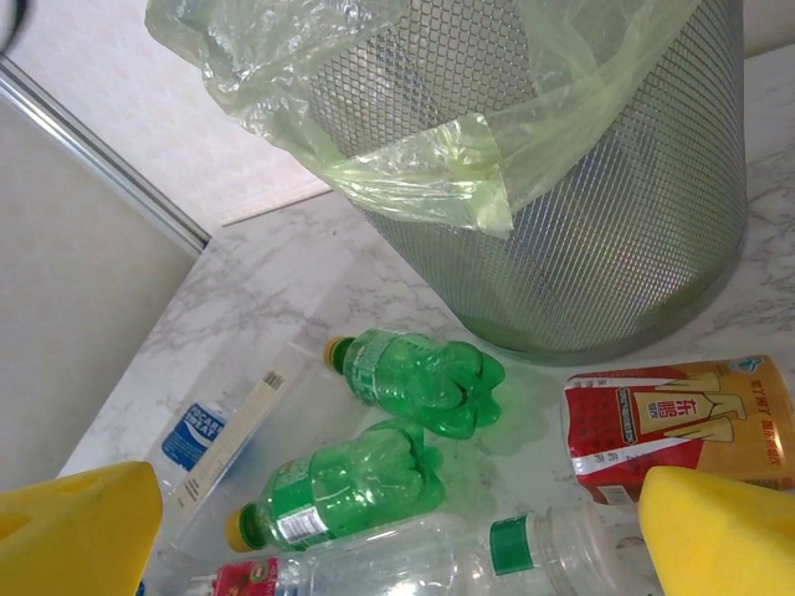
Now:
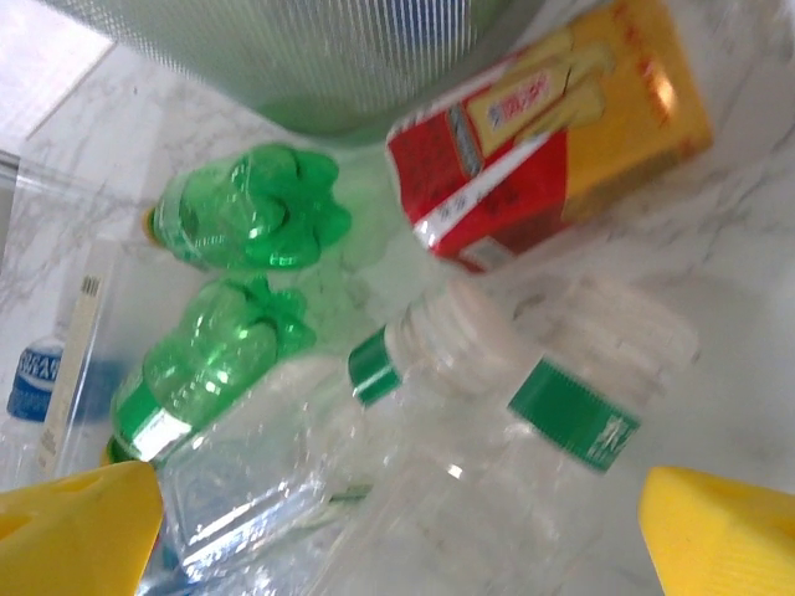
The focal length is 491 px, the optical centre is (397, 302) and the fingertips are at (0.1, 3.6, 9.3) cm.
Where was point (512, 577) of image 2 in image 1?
out of view
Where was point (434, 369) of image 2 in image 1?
[559, 566]
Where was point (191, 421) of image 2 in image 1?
[330, 524]
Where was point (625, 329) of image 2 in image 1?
out of view
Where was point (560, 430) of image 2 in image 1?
out of view
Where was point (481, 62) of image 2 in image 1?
[633, 344]
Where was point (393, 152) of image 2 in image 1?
[568, 398]
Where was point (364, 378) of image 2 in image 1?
[502, 550]
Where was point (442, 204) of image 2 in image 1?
[602, 453]
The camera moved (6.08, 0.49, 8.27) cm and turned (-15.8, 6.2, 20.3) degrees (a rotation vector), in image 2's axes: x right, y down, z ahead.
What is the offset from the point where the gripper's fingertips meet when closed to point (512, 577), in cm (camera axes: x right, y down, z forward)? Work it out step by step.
In image 1: out of view, so can't triangulate
Estimated depth ≈ 17.4 cm
Right of the camera ≈ 4.1 cm
Down from the camera ≈ 9.9 cm
From the fingertips = (right, down, depth) - fingertips = (4.1, 9.9, 17.4) - (0.1, 3.6, 9.3) = (4.0, 6.3, 8.1) cm
Would the fingertips close on that exact spot? no
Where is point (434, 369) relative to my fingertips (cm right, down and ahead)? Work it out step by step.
In image 1: (559, 566)
Lens distortion: small
With the camera's turn undone = (559, 566) rotated by (15.8, -6.2, -20.3) degrees = (541, 354)
Shift in x = 541 - 434 = 107 px
Pixels from centre = 541 - 397 = 144 px
Depth = (focal length × move right - pixels from centre × move ahead) / shift = (491 × 6.08 - 144 × 8.27) / 107 = (2985.28 - 1190.88) / 107 = 1794.4 / 107 = 16.8 cm
Right of the camera = (x - centre x) × depth / focal length = (434 - 397) × 16.8 / 491 = 1.3 cm
Down from the camera = (y - centre y) × depth / focal length = (369 - 302) × 16.8 / 491 = 2.3 cm
From the fingertips = (right, down, depth) - fingertips = (1.3, 2.3, 16.8) - (0.1, 3.6, 9.3) = (1.2, -1.3, 7.5) cm
Would the fingertips close on that exact spot? no
